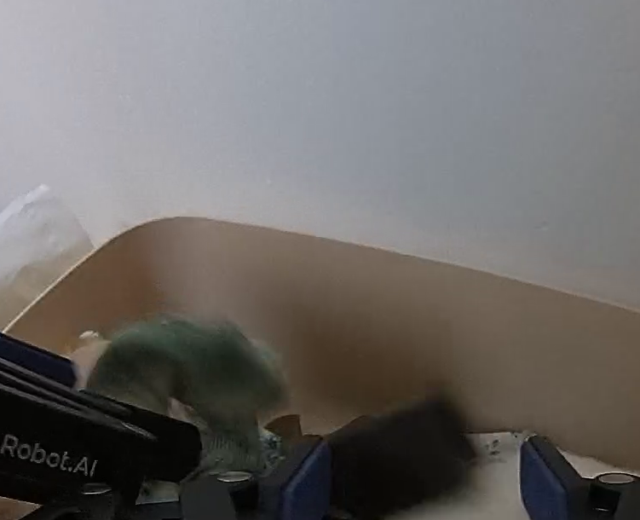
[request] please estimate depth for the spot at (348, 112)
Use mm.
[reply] 247 millimeters.
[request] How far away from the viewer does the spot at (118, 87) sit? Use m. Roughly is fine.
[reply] 0.31 meters.
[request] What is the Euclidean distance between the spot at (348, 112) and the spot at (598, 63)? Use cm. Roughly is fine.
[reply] 10 centimeters.
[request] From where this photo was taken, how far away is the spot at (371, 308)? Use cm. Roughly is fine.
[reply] 27 centimeters.
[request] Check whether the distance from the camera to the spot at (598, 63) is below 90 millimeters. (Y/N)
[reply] N.
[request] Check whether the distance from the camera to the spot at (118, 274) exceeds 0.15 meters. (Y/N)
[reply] Y.
